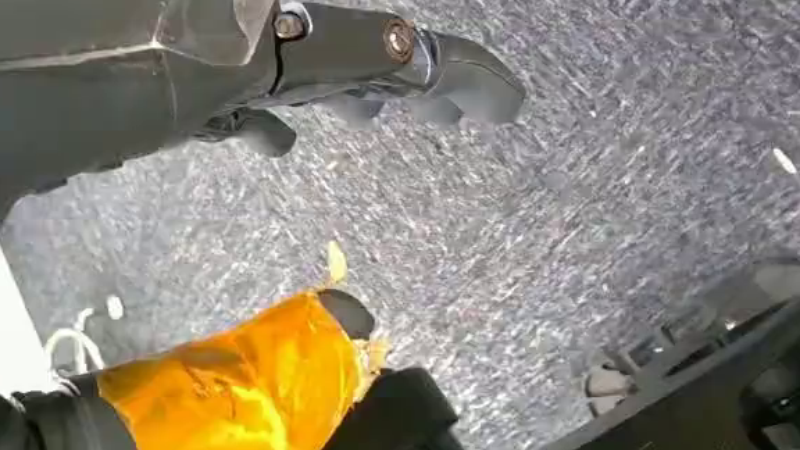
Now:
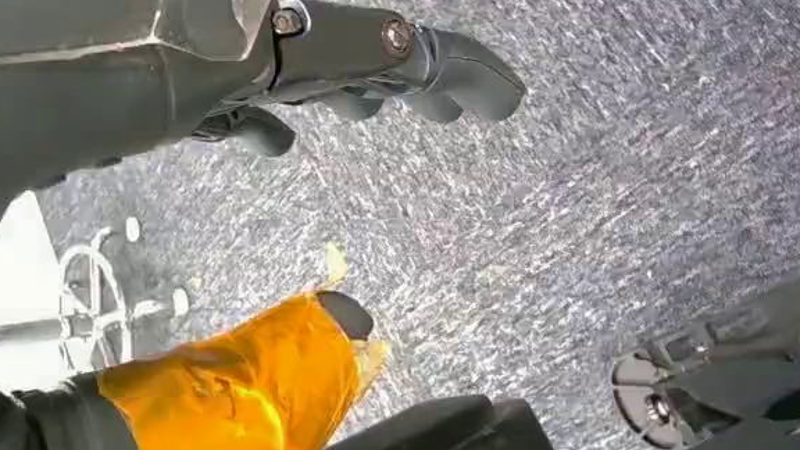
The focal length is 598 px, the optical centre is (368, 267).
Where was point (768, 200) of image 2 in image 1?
[699, 205]
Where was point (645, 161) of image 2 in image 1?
[584, 183]
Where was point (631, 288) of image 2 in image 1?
[590, 303]
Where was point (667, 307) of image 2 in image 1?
[626, 317]
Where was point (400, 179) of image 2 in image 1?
[365, 227]
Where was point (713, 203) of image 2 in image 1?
[651, 214]
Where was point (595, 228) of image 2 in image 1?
[549, 251]
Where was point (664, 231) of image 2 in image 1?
[612, 245]
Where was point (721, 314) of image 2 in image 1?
[675, 316]
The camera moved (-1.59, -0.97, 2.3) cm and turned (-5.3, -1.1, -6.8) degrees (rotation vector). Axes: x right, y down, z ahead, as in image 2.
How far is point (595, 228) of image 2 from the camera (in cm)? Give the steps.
Same point in image 1: (549, 251)
Lens distortion: small
Without the rotation = (549, 251) rotated by (5.3, 1.1, 6.8) degrees = (566, 218)
Parallax in x = 566 − 595 = -29 px
Pixels from centre = 566 − 368 = 198 px
Depth = (focal length × move right − pixels from centre × move ahead) ÷ parallax = (598 × (-1.59) − 198 × 2.3) ÷ (-29) = (-950.82 − 455.4) ÷ (-29) = -1406.22 ÷ (-29) = 48.5 cm
